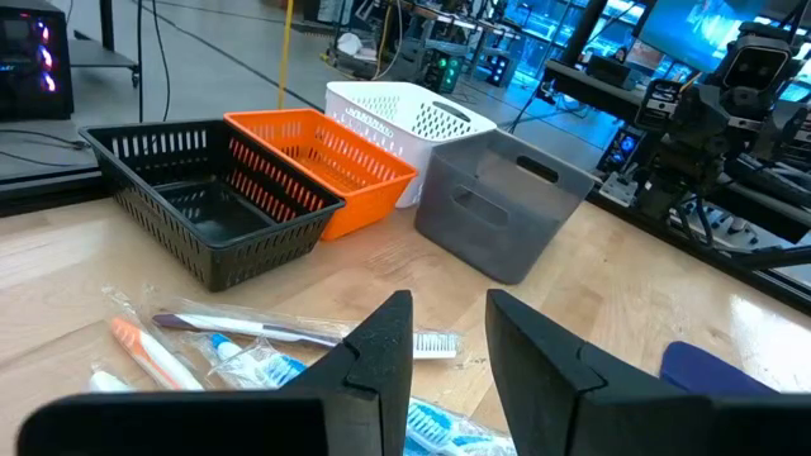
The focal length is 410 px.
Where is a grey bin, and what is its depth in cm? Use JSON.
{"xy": [511, 177], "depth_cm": 52.5}
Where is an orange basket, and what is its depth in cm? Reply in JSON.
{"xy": [359, 171], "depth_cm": 42.6}
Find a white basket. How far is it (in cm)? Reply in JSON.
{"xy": [423, 114], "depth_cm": 57.7}
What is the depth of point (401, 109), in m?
0.576
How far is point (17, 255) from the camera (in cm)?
24.3
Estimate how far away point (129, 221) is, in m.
0.297
